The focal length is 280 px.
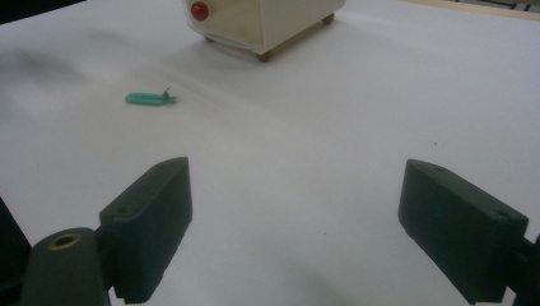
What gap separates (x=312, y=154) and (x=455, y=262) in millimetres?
134

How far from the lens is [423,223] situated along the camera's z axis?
0.284 feet

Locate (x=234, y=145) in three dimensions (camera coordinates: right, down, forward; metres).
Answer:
(-0.027, -0.005, 0.217)

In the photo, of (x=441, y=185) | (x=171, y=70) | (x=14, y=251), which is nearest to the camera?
(x=441, y=185)

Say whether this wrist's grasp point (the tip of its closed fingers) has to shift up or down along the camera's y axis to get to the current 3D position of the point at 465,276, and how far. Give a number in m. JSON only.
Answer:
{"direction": "down", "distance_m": 0.026}

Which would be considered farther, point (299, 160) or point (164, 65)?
point (164, 65)

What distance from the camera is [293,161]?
202 millimetres

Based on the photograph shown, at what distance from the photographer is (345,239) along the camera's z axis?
0.16 meters

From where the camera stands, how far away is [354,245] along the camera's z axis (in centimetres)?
15.5

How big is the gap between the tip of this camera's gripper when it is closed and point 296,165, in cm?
8.8

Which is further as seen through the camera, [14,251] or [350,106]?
[350,106]

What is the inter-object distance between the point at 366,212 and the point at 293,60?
0.644ft

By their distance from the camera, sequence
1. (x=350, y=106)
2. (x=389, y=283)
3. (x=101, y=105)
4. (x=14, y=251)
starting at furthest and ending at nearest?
(x=101, y=105)
(x=350, y=106)
(x=14, y=251)
(x=389, y=283)

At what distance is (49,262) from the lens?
0.06 meters

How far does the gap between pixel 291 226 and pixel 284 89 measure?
145 millimetres

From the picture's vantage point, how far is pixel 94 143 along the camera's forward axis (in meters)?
0.23

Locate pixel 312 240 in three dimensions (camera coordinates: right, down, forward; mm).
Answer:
(25, 50, 158)

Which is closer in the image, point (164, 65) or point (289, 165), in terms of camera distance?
point (289, 165)

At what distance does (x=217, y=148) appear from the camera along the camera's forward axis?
0.711 feet

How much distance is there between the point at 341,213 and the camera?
16.9cm

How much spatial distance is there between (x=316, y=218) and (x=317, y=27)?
0.28 m

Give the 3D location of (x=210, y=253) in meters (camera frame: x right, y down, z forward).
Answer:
(-0.033, 0.057, 0.157)

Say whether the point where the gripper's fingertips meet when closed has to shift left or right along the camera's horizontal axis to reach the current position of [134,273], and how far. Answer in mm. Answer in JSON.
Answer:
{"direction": "left", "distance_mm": 42}

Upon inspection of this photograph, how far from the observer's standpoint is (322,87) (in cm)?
26.6

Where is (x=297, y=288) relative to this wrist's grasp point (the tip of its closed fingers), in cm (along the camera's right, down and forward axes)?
(0.5, 6.3, 2.8)

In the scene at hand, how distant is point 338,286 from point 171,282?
0.287ft

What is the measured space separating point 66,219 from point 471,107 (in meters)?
0.32
